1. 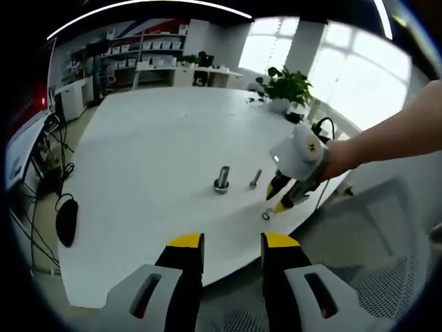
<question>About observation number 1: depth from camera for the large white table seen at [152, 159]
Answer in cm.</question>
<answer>About 36.6 cm</answer>
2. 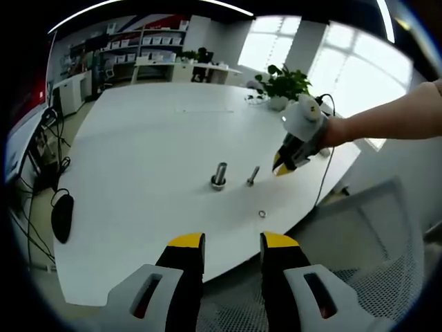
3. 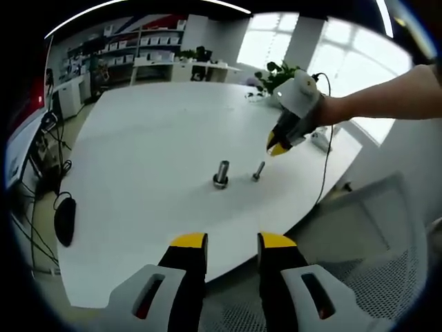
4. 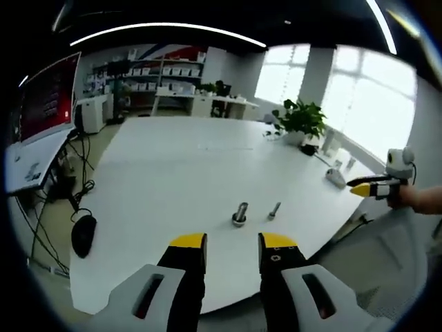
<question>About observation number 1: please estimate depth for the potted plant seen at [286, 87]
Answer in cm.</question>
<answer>About 84.9 cm</answer>
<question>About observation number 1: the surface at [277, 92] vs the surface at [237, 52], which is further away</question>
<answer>The surface at [237, 52]</answer>
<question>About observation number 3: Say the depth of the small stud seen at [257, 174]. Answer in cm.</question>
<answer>About 37.2 cm</answer>
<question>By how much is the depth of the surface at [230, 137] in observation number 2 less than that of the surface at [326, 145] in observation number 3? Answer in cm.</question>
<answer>13.7 cm</answer>
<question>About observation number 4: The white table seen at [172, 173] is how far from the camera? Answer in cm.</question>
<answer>About 46.8 cm</answer>
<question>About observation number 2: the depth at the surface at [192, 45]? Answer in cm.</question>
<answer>About 368.5 cm</answer>
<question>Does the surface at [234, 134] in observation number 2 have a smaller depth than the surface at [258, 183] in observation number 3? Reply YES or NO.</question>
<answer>NO</answer>
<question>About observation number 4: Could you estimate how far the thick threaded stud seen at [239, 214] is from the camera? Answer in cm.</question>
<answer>About 32.9 cm</answer>
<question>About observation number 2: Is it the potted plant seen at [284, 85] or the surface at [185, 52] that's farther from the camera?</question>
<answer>The surface at [185, 52]</answer>
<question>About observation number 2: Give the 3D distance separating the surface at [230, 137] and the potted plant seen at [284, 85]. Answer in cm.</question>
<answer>About 68.8 cm</answer>
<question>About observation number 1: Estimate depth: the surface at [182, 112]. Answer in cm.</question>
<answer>About 61.9 cm</answer>
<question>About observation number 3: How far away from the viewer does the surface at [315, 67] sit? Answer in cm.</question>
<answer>About 201.0 cm</answer>
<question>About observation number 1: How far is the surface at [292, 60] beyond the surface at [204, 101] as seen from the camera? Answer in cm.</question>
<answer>About 151.9 cm</answer>
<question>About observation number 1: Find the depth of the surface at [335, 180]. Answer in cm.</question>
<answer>About 51.9 cm</answer>
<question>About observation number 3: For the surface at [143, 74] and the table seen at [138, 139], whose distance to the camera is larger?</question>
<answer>The surface at [143, 74]</answer>
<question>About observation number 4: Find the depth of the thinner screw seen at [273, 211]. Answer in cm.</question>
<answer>About 37.4 cm</answer>
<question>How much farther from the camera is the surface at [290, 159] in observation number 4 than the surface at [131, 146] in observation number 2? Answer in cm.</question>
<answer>41.7 cm</answer>
